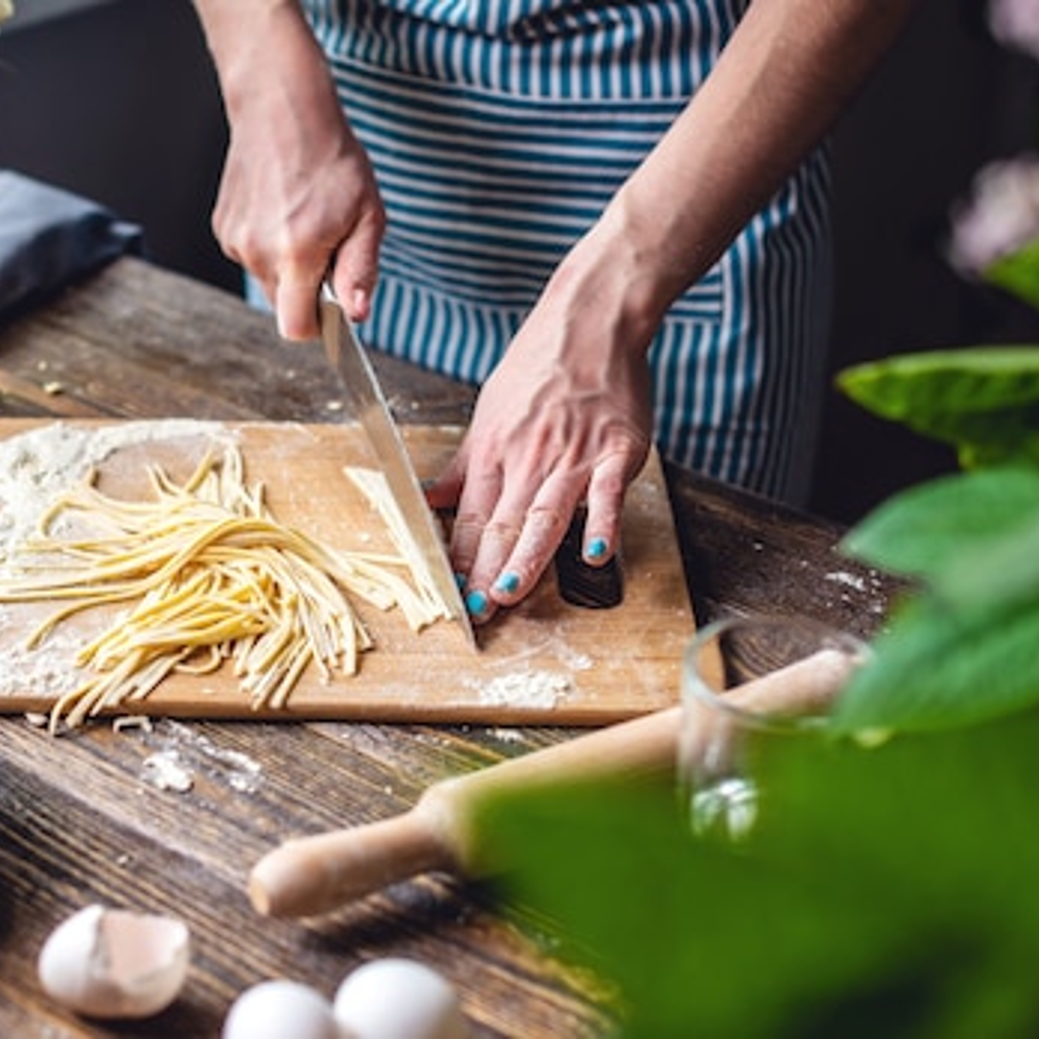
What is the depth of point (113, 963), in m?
1.00
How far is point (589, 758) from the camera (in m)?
1.09
